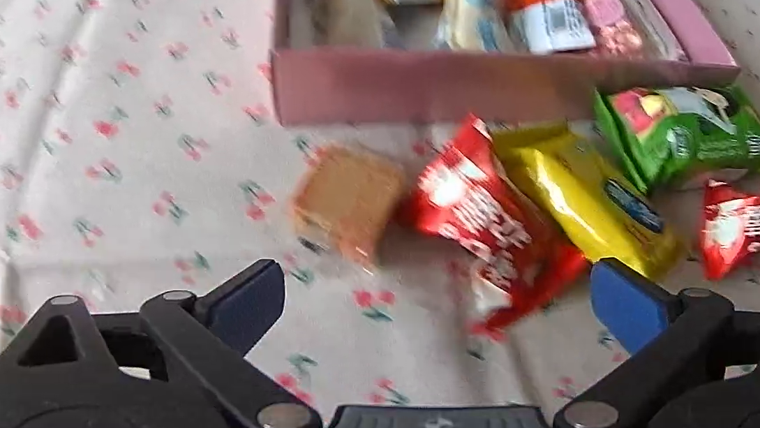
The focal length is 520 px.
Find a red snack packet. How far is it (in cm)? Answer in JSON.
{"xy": [462, 197], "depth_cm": 19.1}
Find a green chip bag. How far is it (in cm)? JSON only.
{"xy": [671, 137], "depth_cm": 21.8}
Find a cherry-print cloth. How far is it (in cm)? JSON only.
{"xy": [82, 133], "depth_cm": 20.9}
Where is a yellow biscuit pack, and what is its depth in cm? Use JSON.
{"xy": [559, 168], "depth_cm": 20.3}
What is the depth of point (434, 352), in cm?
17.9
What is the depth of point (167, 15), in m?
0.269
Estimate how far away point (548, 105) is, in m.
0.255
